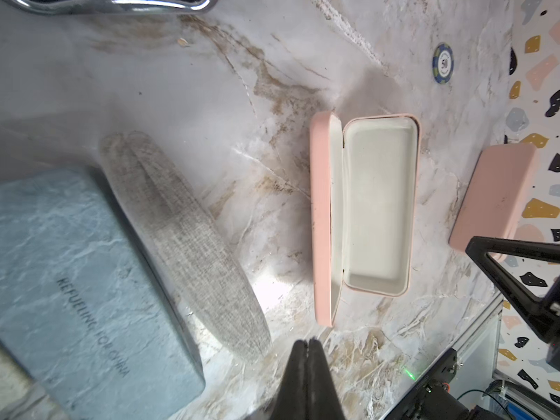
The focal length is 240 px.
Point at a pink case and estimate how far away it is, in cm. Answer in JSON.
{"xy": [349, 248], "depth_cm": 25.3}
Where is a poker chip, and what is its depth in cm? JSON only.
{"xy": [442, 58], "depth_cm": 27.6}
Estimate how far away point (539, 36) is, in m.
0.364
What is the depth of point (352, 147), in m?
0.226
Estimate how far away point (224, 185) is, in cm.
17.8
